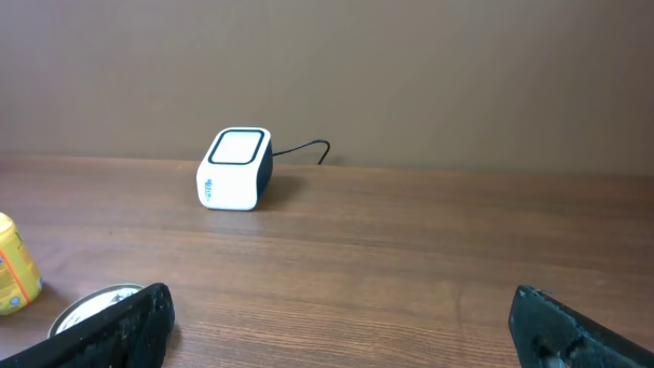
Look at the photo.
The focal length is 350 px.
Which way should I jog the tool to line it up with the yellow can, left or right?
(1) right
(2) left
(2)
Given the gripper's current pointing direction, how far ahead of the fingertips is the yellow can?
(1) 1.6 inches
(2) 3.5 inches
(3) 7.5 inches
(3)
